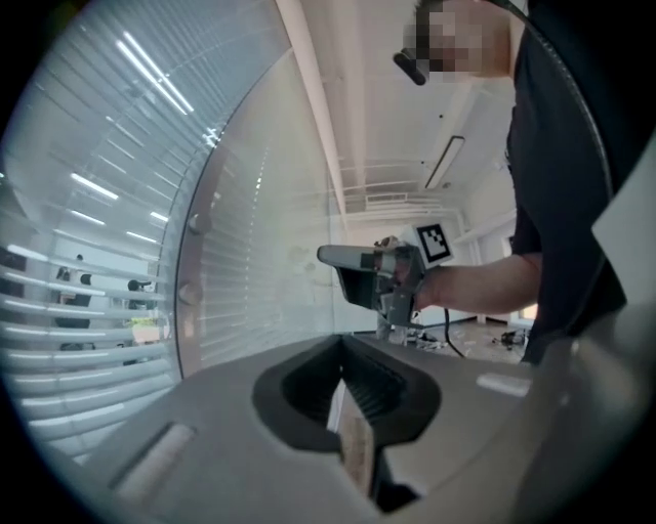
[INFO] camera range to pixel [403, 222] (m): 3.14
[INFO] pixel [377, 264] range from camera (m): 0.20
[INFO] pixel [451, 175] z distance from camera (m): 2.33
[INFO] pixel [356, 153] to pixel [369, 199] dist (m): 1.15
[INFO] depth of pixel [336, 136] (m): 1.87
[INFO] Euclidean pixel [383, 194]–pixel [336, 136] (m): 1.58
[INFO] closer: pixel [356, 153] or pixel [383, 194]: pixel [356, 153]
